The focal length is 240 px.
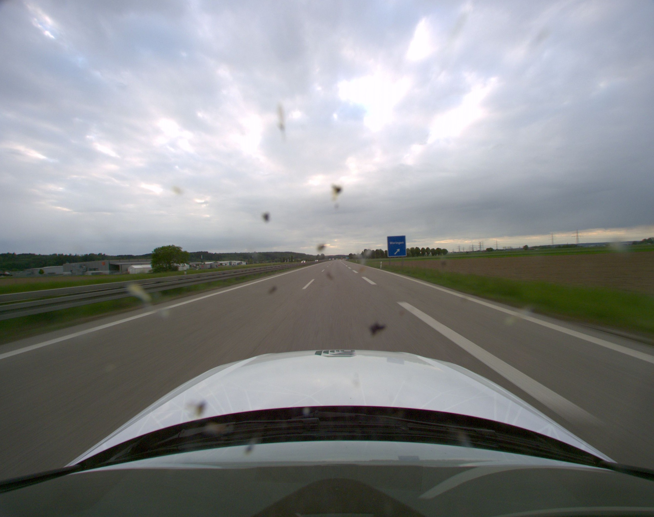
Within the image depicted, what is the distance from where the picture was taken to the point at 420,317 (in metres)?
6.30

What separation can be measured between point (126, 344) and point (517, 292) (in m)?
11.4

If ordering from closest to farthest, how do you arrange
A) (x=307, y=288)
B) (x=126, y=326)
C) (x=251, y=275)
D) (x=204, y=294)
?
(x=126, y=326), (x=204, y=294), (x=307, y=288), (x=251, y=275)

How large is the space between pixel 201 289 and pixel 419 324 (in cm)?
1141

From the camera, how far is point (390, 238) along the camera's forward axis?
121ft

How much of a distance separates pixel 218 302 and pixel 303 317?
440cm

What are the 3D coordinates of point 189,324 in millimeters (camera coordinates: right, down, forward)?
(-3445, 1621, 5941)

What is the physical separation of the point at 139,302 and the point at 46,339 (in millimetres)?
4332

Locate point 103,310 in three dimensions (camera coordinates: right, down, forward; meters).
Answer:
(-7.22, 1.67, 7.72)

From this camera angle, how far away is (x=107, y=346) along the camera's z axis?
446cm

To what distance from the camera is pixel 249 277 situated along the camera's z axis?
69.1ft

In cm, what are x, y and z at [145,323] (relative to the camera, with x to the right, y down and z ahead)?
(-475, 166, 624)

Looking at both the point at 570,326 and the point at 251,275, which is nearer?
the point at 570,326

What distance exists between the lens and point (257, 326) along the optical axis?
570cm

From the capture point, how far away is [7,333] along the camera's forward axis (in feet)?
17.5

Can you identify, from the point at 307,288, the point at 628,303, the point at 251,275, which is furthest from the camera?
the point at 251,275

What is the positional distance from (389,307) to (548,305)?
444cm

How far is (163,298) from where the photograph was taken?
988cm

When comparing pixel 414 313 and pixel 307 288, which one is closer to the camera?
pixel 414 313

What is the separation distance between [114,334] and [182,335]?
165 cm

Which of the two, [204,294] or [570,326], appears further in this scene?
[204,294]

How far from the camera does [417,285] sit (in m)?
13.3

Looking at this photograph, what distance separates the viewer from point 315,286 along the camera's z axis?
548 inches
